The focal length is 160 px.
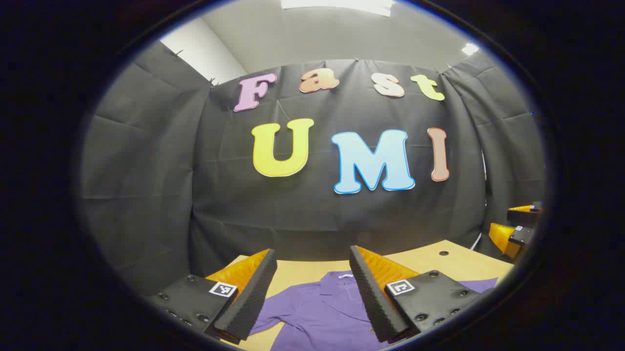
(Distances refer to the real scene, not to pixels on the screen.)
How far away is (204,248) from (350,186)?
1.096 meters

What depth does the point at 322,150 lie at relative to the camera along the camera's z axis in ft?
2.552

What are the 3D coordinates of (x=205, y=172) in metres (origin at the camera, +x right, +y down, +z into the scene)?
(-0.718, -0.050, 0.878)

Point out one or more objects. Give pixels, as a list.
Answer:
- wooden table (454, 261)
- purple collared shirt (317, 312)

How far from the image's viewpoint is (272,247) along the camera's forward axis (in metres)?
0.753

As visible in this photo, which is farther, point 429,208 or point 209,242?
point 209,242

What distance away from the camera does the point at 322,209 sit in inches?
29.08

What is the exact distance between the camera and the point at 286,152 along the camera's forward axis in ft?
2.710

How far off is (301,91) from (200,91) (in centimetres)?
98.7

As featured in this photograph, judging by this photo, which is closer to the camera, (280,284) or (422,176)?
(280,284)

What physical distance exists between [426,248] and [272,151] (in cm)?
107.0

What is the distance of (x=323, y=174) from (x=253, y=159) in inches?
16.22

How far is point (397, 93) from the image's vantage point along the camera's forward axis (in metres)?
0.738

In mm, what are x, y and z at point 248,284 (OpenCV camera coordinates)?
(-46, 87, 81)

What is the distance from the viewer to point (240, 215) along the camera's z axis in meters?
0.804

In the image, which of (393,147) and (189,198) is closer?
(393,147)

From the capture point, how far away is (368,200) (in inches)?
27.88

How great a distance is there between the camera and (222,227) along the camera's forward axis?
81.5 cm
